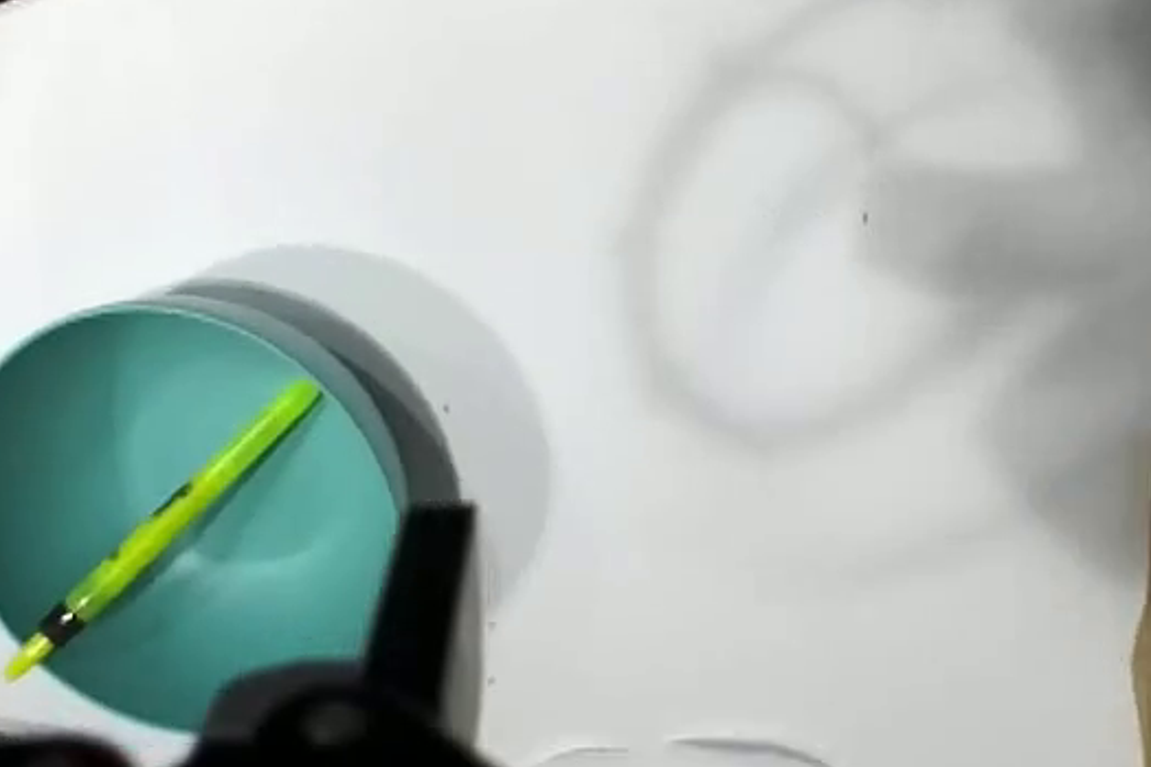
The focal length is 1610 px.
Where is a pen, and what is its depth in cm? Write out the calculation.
Position in the image: (157, 537)
Opposite edges: (8, 680), (315, 384)
Apparent size = sqrt((315 - 8)^2 + (680 - 384)^2) = 426 px
True size: about 16.5 cm
Distance = focal length * true size / apparent size = 1610 * 16.5 / 426 = 62.4 cm
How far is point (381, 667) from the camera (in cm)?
12.6
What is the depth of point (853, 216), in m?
0.58
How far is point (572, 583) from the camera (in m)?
0.64
